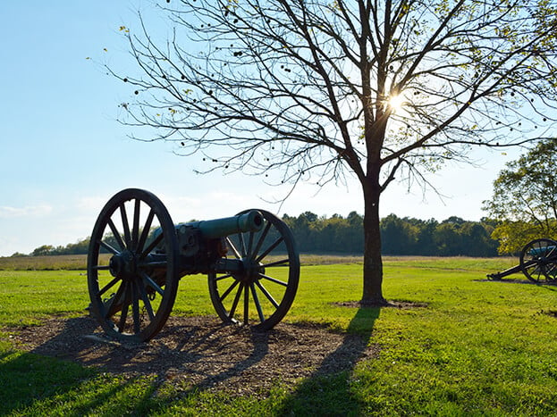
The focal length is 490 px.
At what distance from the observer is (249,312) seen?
1071 cm

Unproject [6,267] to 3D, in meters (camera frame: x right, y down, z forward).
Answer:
(-17.23, 3.74, 31.25)

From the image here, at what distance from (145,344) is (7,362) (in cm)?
171

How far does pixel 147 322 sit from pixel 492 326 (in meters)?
6.37

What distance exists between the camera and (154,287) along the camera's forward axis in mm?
6585

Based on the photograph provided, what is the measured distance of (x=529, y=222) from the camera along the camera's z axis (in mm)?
25803

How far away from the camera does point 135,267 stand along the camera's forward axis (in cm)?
703

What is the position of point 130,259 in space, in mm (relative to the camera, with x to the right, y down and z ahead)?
(-2107, 728, 7045)

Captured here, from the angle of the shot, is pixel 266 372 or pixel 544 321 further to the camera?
pixel 544 321

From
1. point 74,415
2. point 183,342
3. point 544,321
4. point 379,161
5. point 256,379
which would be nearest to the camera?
point 74,415

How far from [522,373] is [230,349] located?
3.67 metres

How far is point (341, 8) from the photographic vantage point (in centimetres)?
1202

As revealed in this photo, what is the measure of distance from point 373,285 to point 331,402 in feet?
24.9

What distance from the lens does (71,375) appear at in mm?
5396

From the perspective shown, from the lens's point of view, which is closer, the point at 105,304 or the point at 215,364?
the point at 215,364

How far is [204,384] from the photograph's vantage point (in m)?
5.18

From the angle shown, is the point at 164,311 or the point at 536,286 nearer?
the point at 164,311

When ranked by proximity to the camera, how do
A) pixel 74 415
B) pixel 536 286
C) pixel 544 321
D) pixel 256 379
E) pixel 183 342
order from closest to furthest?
pixel 74 415
pixel 256 379
pixel 183 342
pixel 544 321
pixel 536 286

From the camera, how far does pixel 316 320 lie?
9189 mm

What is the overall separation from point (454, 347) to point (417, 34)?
751 centimetres

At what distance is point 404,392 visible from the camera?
4984 mm

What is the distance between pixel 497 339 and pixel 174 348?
15.9ft

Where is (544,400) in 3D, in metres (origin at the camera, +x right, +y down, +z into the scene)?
(2.67, 1.93, 4.96)
